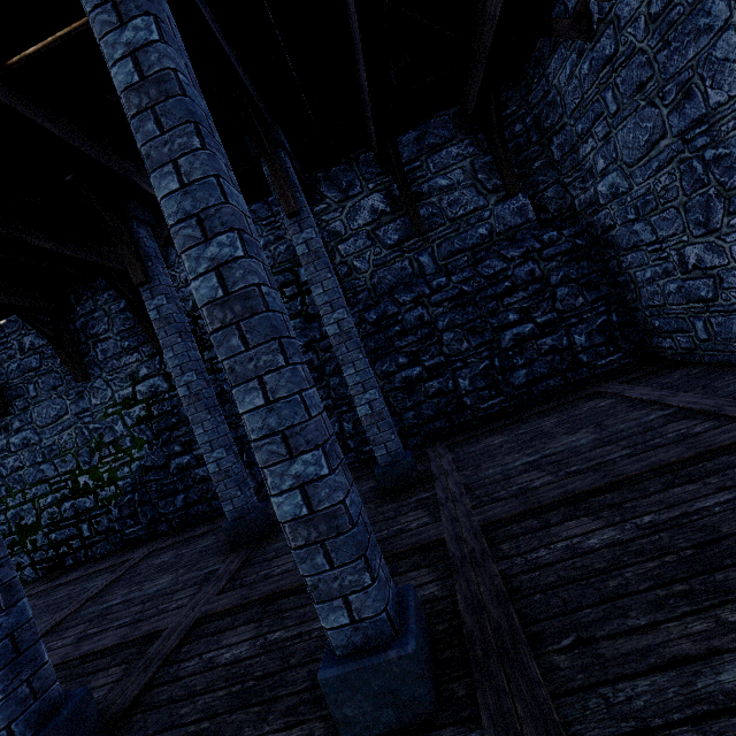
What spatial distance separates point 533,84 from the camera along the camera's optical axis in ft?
22.5

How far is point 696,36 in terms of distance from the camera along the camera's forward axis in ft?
12.8

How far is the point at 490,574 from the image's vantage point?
8.78 ft

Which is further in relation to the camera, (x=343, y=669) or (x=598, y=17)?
(x=598, y=17)

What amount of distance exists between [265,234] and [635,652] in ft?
27.0

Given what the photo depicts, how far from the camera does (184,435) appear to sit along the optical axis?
8.21 m

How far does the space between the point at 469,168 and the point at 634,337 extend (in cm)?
444

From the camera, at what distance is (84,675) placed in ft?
11.7

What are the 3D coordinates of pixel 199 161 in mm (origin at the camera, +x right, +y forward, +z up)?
(-881, 1925, 1080)

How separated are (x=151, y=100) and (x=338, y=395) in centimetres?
576

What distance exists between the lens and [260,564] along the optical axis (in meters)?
4.54

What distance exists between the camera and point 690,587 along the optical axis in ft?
6.57

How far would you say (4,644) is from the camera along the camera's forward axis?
7.64 feet

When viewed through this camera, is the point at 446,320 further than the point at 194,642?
Yes

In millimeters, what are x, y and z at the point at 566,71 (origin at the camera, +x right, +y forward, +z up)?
(3239, 6008, 4834)

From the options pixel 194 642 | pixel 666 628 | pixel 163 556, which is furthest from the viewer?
pixel 163 556

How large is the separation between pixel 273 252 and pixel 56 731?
7344mm

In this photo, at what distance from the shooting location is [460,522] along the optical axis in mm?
3574

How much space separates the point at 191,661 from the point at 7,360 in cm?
937

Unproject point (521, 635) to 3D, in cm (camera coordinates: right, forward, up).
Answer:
(87, 207, -151)

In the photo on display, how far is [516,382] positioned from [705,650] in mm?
5407

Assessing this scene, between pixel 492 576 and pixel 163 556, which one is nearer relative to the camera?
pixel 492 576

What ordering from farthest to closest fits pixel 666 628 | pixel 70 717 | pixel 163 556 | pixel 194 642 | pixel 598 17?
pixel 163 556
pixel 598 17
pixel 194 642
pixel 70 717
pixel 666 628
